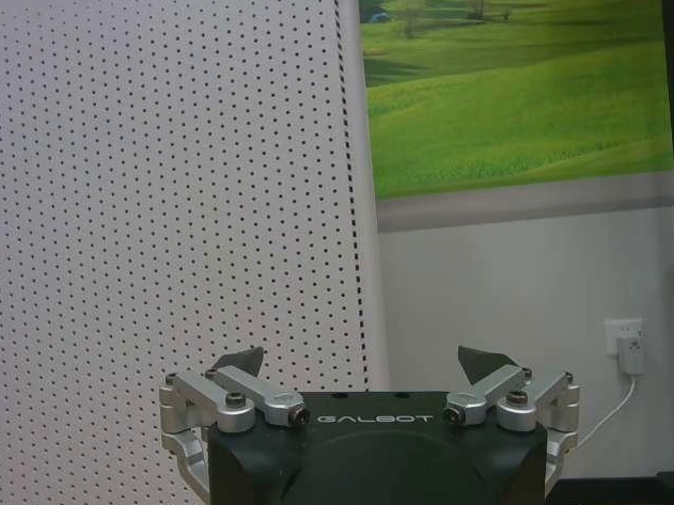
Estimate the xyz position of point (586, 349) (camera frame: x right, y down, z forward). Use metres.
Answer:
(0.604, 0.236, 0.997)

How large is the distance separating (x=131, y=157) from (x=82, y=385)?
0.308 m

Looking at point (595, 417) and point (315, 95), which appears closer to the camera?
point (315, 95)

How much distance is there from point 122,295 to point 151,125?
0.224 m

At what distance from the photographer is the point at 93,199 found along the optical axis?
1.811 feet

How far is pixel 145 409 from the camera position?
0.540 metres

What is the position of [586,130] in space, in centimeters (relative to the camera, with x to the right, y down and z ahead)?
(60.1, -29.3, 100.1)

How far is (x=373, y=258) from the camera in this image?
53.8 centimetres

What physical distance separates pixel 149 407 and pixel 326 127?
42.5 centimetres

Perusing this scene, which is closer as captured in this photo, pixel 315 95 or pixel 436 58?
pixel 315 95

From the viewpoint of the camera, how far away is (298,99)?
1.737 feet

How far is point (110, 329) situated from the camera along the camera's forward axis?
0.546 meters

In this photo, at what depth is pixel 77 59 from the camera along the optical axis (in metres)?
0.558

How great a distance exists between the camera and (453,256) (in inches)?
40.75

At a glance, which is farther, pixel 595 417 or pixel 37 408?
pixel 595 417

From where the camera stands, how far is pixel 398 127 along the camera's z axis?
41.40 inches

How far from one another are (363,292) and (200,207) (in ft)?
0.769

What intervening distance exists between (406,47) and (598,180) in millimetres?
570

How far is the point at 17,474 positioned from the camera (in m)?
0.555

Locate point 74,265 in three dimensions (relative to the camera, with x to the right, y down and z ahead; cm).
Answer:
(-34.7, 1.7, 55.3)

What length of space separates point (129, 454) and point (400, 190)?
2.578 feet
